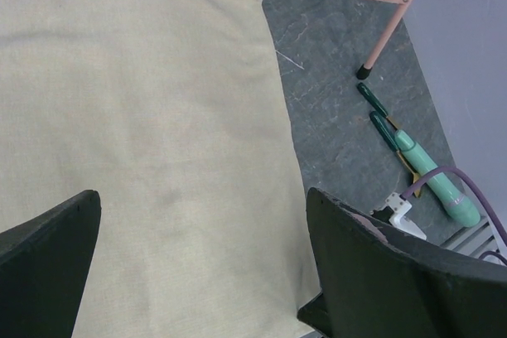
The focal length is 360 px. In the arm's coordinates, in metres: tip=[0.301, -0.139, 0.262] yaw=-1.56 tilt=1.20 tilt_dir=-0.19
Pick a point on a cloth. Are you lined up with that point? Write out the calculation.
Cloth: at (55, 79)
Where the gripper would land, going straight down: (90, 228)
Offset right in the image: about -0.050 m
Offset up in the image: about 0.153 m
Image right, in the arm's axes = (cos(yaw), sin(yaw)) = (cos(-1.56), sin(-1.56)) = (0.011, -1.000)
Image up, in the arm's axes = (-sin(yaw), cos(yaw)) = (1.000, 0.011)
Move = offset right * image right + offset up * image up = -0.050 * (0.011, -1.000) + 0.153 * (1.000, 0.011) = (0.152, 0.052) m
Target = tip + move = (0.301, -0.139) + (0.152, 0.052) = (0.453, -0.087) m
Distance to move = sqrt(0.152^2 + 0.052^2) = 0.161 m
Lined up (within 0.02 m)? 0.161 >= 0.02, so no
